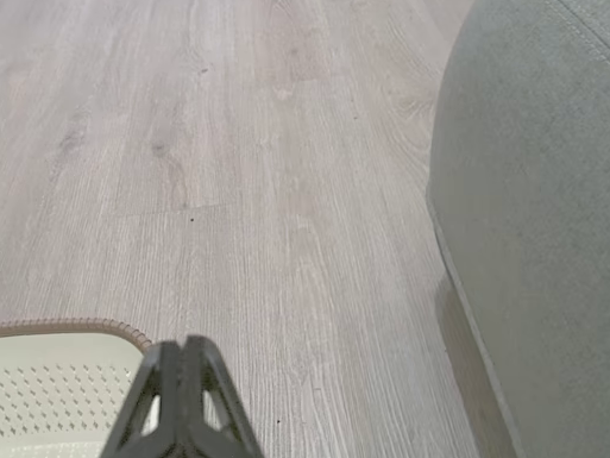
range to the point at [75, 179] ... 36 in
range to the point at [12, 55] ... 52 in
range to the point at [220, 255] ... 30 in
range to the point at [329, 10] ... 52 in
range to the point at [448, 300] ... 28 in
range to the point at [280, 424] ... 23 in
